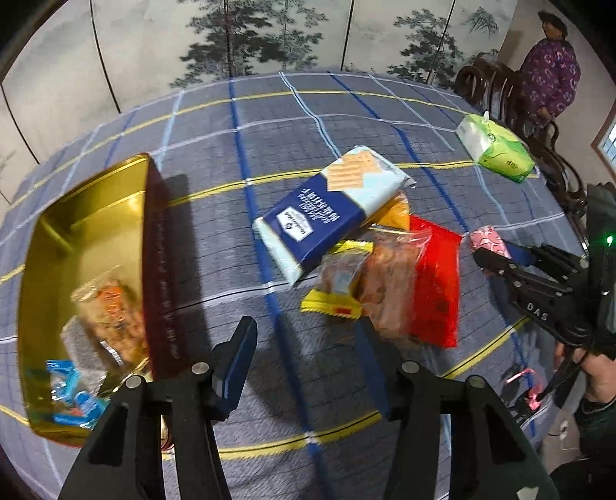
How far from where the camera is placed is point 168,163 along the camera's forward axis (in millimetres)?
228

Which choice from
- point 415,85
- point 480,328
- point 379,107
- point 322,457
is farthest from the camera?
point 415,85

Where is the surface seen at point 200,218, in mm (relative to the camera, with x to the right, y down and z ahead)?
(-95, -38, 194)

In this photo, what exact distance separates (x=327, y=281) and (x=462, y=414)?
11.4cm

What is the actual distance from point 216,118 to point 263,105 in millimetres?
74

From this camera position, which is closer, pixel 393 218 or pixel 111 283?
pixel 111 283

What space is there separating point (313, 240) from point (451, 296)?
118 millimetres

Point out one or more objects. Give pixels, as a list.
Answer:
- tin (92, 246)

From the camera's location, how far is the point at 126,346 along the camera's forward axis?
11.5 cm

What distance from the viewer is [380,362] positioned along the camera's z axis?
0.080 meters

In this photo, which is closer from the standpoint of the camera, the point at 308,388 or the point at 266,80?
the point at 308,388

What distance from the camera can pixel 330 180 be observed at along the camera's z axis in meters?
0.175

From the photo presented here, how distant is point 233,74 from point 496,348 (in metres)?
1.033

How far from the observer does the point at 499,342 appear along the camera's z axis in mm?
157

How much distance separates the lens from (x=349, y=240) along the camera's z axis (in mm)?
178

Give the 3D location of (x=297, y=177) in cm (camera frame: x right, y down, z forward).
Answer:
(-1.0, -8.3, 22.2)

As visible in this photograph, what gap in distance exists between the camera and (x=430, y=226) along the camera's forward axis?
0.632ft

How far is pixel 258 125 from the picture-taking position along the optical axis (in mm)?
266
